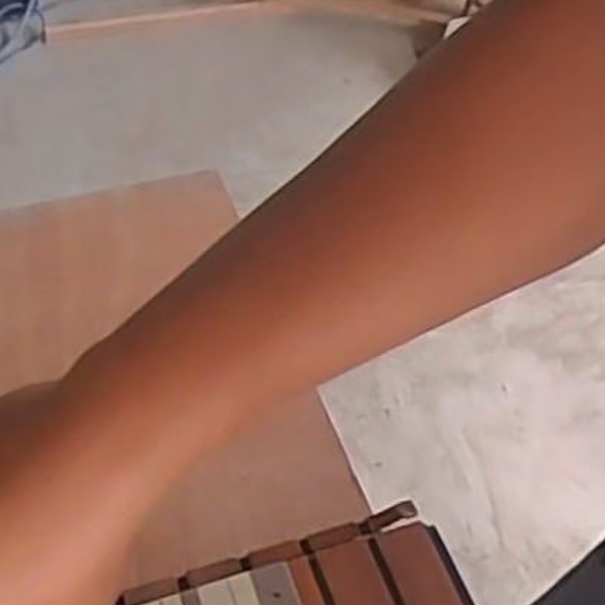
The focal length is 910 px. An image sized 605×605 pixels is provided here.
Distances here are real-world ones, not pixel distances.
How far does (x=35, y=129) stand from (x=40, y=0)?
0.48m

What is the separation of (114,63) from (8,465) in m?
1.86

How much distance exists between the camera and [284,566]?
43.8 centimetres

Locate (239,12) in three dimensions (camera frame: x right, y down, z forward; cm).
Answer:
(-15.3, -71.7, 220.0)

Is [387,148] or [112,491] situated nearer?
[112,491]

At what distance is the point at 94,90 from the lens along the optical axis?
196.1 cm

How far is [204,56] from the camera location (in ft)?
6.89

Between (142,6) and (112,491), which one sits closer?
(112,491)

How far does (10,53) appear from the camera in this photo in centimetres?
201.6

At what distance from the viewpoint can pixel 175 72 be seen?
204.7 centimetres

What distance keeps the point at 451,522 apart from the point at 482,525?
52 millimetres

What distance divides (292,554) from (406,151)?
21.6 cm

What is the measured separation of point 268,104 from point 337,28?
0.33m

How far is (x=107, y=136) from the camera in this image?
6.204ft

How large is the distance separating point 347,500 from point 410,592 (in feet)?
0.25

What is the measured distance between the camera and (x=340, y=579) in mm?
440

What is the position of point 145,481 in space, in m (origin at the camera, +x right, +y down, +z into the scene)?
(-0.049, 0.055, 0.289)

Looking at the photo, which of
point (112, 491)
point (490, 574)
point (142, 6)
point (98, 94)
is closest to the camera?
point (112, 491)

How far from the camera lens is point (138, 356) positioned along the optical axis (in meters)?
0.30

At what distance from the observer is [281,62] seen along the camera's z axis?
212.5 cm

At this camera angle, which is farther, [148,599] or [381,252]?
[148,599]

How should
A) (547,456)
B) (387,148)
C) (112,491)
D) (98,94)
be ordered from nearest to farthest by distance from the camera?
(112,491), (387,148), (547,456), (98,94)

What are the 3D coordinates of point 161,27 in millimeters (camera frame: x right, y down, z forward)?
(-336, -662, 2125)
